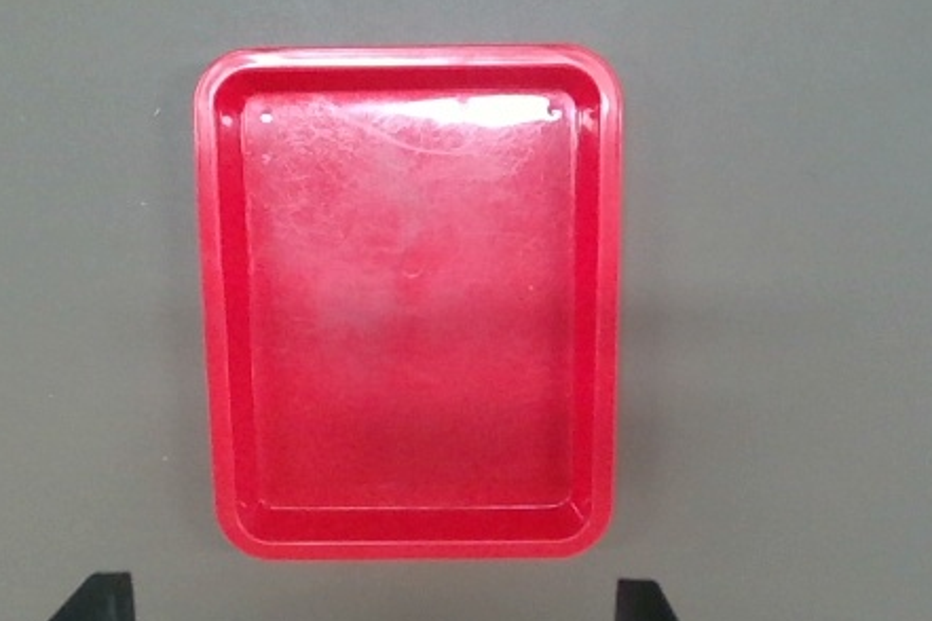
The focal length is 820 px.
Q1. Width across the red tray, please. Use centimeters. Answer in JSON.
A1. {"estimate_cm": 26.4}

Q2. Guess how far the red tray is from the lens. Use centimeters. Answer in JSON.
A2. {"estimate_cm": 54.8}

